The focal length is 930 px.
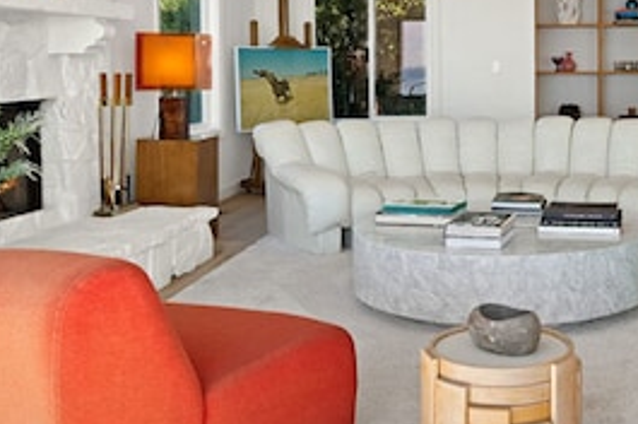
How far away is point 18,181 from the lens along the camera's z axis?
5.32m

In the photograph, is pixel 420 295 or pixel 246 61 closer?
pixel 420 295

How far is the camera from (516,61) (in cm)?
874

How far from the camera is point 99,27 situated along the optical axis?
5307mm

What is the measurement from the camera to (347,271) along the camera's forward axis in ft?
17.2

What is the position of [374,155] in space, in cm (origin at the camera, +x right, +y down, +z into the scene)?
(37, -38, 622)

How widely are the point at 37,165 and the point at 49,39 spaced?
70cm

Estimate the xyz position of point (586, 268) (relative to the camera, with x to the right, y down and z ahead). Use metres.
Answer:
(1.13, 0.25, 3.87)

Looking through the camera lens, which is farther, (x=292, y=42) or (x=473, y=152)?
(x=292, y=42)

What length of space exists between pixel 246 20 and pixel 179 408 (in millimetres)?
6781

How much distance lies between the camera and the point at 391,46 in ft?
29.5

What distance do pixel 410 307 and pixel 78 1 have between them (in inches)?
94.7

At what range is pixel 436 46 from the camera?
8867 mm

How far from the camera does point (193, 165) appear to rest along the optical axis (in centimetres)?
603

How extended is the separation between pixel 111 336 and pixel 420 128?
170 inches

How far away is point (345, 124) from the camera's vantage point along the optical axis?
6.38 meters

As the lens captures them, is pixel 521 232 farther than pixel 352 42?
No

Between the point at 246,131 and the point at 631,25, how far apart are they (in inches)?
153

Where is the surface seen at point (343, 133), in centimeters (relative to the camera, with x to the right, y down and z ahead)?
(17, -53, 626)

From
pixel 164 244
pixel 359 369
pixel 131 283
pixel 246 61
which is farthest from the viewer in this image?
pixel 246 61

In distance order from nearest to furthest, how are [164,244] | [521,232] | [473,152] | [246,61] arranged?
[521,232]
[164,244]
[473,152]
[246,61]

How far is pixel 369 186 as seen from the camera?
5770 millimetres

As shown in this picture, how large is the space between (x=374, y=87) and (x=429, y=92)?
0.55 meters
